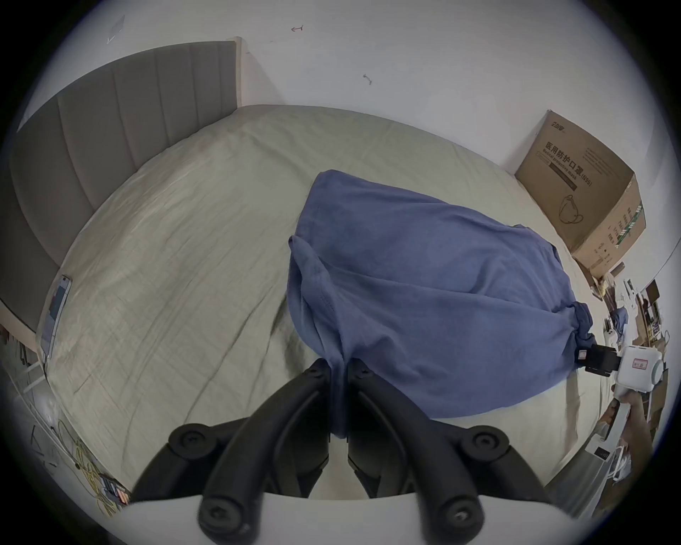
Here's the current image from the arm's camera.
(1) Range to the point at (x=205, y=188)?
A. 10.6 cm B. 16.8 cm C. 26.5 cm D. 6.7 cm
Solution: C. 26.5 cm
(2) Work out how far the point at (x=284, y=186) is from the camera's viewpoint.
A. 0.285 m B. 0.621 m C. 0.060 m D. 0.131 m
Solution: A. 0.285 m
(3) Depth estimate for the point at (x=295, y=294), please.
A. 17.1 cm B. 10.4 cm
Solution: A. 17.1 cm
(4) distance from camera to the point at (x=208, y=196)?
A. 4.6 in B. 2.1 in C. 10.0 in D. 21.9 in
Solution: C. 10.0 in
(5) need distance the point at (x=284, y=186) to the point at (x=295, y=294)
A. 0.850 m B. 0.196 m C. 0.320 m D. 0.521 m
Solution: B. 0.196 m
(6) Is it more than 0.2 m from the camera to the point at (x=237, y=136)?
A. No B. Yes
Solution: B. Yes
